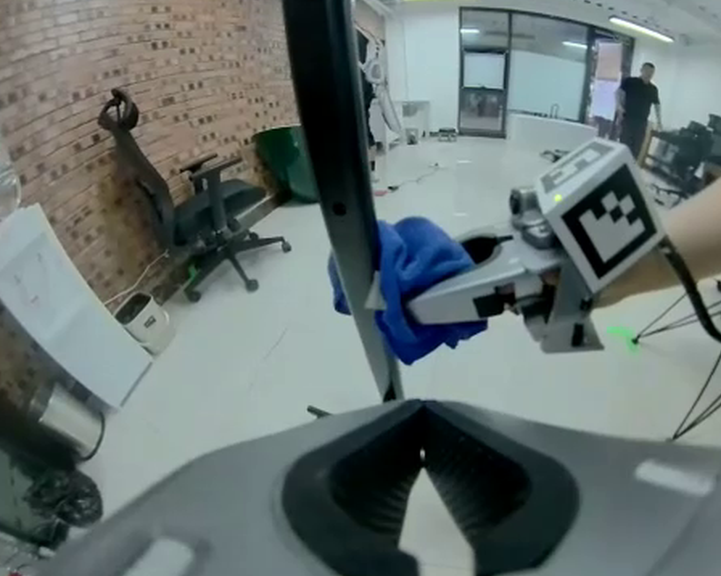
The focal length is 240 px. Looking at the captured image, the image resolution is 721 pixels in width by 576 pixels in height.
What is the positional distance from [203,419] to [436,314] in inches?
32.85

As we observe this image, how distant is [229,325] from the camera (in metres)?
0.961

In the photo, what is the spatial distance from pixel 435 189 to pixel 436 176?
383 mm

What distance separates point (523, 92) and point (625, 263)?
5757mm

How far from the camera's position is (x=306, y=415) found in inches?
25.26

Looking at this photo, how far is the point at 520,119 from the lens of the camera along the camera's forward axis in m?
3.145

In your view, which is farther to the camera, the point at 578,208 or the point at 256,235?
the point at 256,235

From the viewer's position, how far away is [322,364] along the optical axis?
2.511 ft

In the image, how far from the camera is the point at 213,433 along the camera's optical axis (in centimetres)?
62.9

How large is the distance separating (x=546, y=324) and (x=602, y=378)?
71.7cm

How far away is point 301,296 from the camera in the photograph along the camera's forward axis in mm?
1030

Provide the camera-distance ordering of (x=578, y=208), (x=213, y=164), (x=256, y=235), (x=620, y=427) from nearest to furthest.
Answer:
(x=578, y=208)
(x=620, y=427)
(x=213, y=164)
(x=256, y=235)

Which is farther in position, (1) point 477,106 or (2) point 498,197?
(1) point 477,106

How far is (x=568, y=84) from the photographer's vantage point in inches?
109.80

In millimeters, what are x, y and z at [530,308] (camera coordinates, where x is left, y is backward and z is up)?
(-128, -157, -16)

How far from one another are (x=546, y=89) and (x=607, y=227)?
5924 millimetres

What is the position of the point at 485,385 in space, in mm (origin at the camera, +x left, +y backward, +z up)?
(-339, -595, -278)

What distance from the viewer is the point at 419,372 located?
0.670 metres

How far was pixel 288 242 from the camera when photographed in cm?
142.1

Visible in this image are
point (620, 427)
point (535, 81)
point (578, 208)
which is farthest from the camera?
point (535, 81)

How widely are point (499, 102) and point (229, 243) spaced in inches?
208.28

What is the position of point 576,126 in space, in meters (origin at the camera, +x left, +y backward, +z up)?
(-3.686, -2.755, 2.966)

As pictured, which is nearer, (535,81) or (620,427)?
(620,427)
